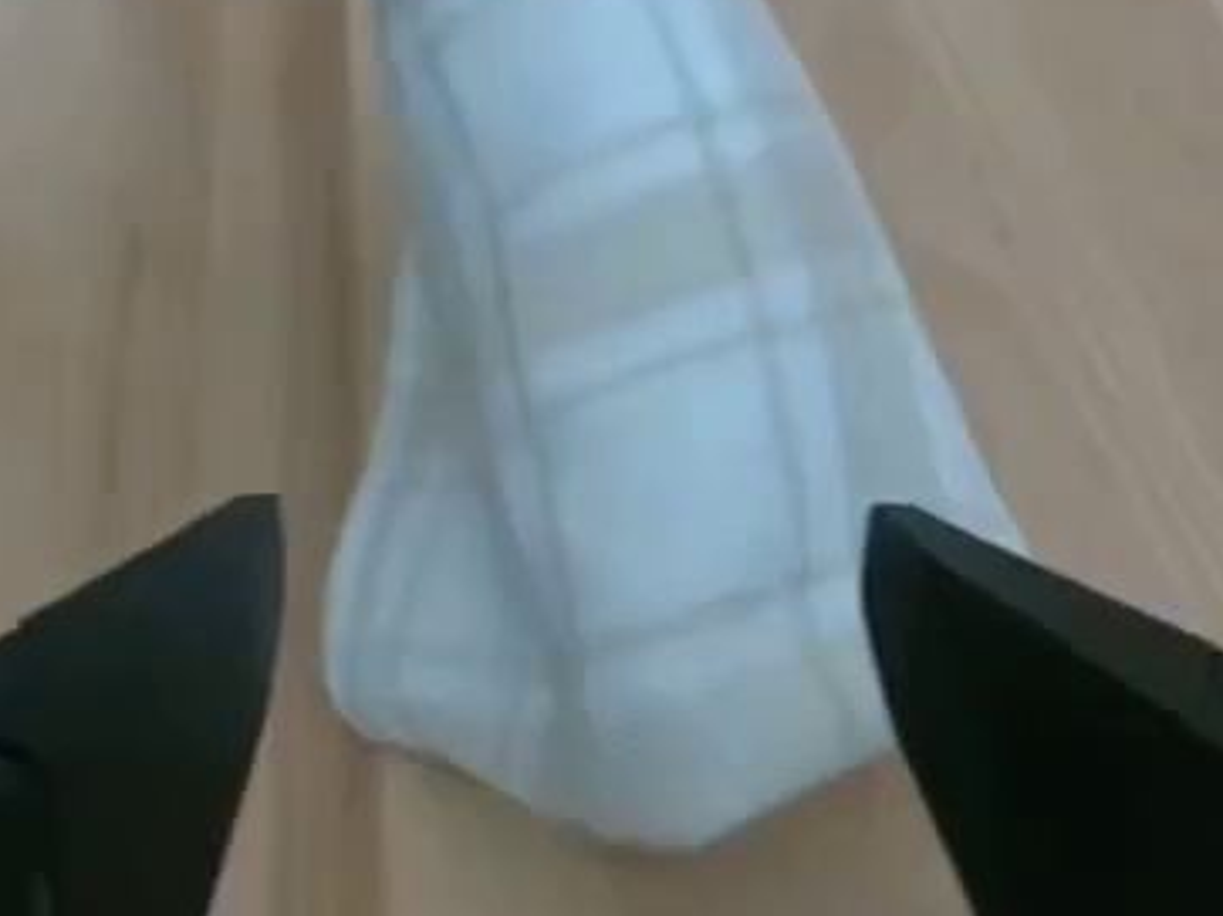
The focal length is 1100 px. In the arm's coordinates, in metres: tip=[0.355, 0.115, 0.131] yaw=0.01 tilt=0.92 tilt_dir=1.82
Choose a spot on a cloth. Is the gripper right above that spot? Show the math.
Cloth: pixel (667, 390)
Where the gripper would land: (675, 686)
Error right in the image ≈ 0.004 m
Error up in the image ≈ 0.042 m
Image right, in the arm's axes = (cos(yaw), sin(yaw)) = (cos(0.01), sin(0.01)) = (1.000, 0.010)
Image up, in the arm's axes = (-sin(yaw), cos(yaw)) = (-0.010, 1.000)
Move = error right * image right + error up * image up = 0.004 * (1.000, 0.010) + 0.042 * (-0.010, 1.000) = (0.004, 0.042) m
Target = tip + move = (0.355, 0.115) + (0.004, 0.042) = (0.359, 0.157) m
Length of the move = sqrt(0.004^2 + 0.042^2) = 0.042 m
Lined up (within 0.02 m)? 0.042 >= 0.02, so no
